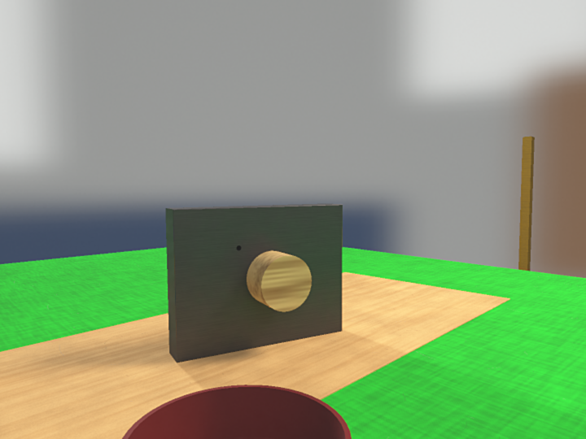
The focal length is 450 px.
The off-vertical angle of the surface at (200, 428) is 5°.
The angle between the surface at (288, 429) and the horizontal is 85°.
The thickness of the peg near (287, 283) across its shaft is 4.2 centimetres.
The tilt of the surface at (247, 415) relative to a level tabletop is 86°.
